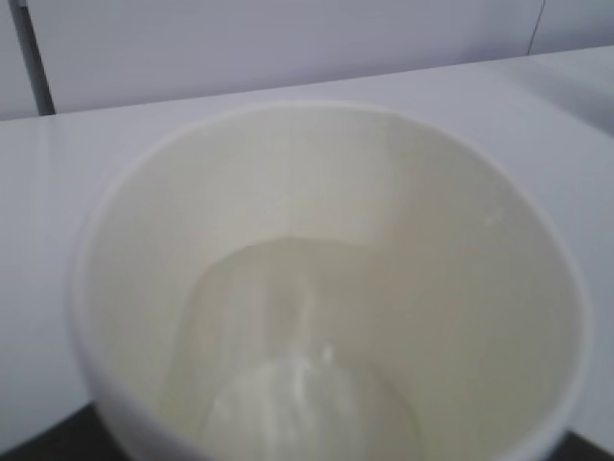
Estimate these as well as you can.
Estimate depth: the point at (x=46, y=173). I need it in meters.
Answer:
~0.239 m
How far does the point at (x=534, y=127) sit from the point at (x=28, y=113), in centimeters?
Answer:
~31.5 cm
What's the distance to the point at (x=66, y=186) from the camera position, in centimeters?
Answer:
~23.2 cm
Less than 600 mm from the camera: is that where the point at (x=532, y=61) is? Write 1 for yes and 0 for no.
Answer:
1
